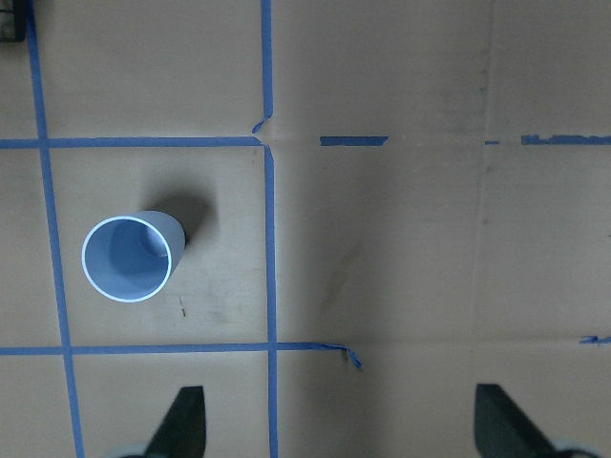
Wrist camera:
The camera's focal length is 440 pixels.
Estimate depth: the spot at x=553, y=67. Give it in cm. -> 47.2
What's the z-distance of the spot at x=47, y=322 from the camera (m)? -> 0.510
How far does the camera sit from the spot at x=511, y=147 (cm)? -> 48.7
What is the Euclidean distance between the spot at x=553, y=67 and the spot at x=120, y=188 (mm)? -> 486
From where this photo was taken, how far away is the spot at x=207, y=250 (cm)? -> 50.0
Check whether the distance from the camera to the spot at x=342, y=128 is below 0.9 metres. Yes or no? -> yes
